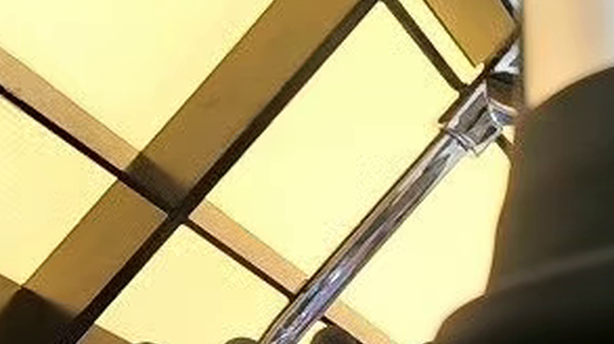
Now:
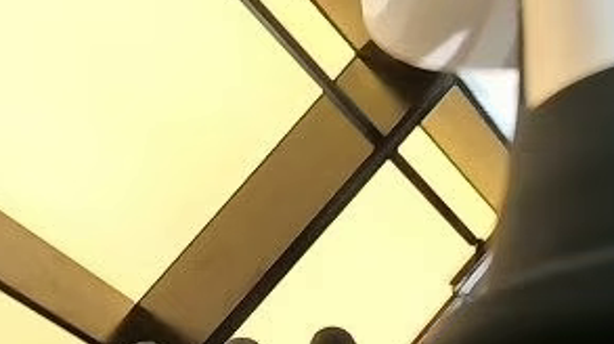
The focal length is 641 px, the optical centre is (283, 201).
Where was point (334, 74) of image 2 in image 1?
out of view
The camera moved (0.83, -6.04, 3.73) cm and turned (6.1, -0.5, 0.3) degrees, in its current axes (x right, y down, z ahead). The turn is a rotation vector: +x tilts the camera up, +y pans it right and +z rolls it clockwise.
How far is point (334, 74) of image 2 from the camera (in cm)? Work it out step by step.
In image 1: out of view, so can't triangulate
Estimated depth ≈ 41.3 cm
